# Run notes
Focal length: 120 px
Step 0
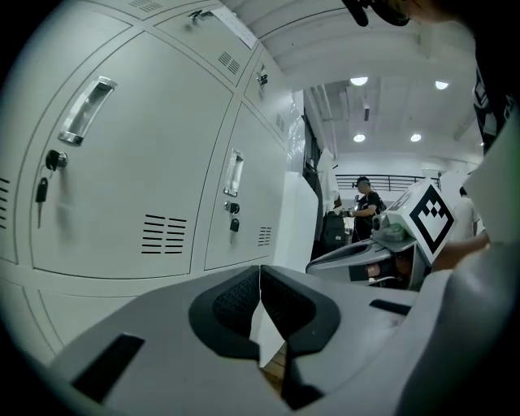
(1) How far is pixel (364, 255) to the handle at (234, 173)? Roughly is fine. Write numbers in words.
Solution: Two hundred seventy-six millimetres.
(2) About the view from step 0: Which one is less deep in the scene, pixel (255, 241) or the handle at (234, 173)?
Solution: The handle at (234, 173).
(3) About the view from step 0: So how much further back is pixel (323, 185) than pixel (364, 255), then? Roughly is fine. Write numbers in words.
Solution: One thousand ninety-two millimetres.
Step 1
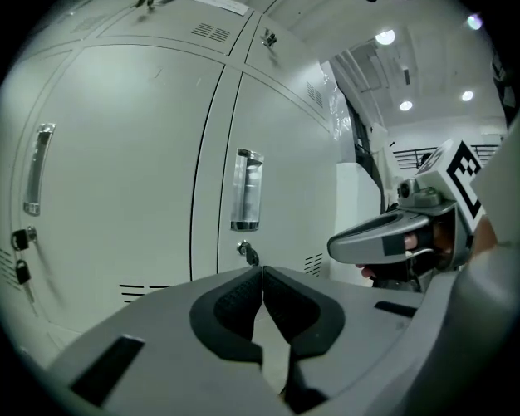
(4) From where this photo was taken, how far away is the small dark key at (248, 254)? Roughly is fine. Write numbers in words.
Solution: One hundred fifty-four millimetres.
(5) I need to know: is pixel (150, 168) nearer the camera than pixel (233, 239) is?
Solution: Yes.
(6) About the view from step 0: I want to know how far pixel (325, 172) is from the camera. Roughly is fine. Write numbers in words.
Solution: One thousand two hundred twenty-nine millimetres.
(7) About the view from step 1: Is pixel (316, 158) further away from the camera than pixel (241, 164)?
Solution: Yes.
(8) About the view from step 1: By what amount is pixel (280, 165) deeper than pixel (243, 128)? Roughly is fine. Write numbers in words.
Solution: Thirty-seven millimetres.
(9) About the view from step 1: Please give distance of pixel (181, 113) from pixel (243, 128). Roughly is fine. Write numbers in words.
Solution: Eighty-two millimetres.
